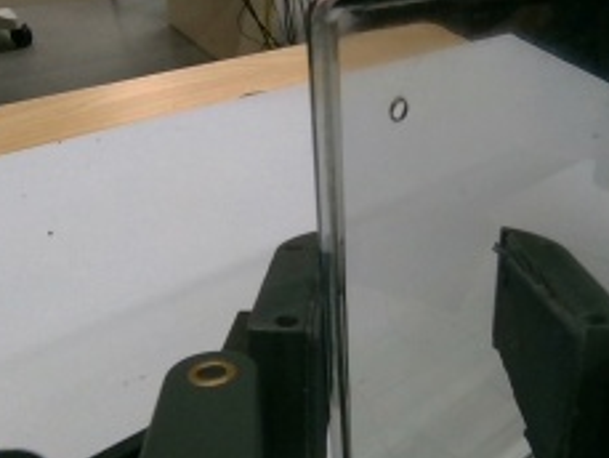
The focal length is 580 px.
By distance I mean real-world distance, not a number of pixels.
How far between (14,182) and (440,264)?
0.269 metres

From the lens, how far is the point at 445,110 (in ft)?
0.288

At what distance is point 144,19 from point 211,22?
0.398m

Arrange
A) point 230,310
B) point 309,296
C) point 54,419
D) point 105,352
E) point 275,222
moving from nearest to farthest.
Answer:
1. point 309,296
2. point 54,419
3. point 105,352
4. point 230,310
5. point 275,222

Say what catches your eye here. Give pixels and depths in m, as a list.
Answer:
- lid (482,153): 0.096 m

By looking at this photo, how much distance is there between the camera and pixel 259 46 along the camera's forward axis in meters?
1.610

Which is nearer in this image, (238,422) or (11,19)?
(238,422)

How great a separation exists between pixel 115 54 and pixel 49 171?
1617 millimetres

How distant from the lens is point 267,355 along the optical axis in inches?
2.96

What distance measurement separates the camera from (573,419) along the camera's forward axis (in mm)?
71

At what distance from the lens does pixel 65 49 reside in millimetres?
1797

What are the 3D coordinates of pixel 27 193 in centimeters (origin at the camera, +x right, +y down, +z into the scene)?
(-13.7, -1.8, 30.1)

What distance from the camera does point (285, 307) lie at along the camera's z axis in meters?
0.080

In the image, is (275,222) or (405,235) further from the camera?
(275,222)

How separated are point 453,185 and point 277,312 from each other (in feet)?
0.123

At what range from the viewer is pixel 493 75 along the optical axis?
0.299ft

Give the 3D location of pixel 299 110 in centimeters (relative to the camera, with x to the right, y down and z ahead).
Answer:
(-0.3, -7.8, 38.5)

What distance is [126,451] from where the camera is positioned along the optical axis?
0.068m
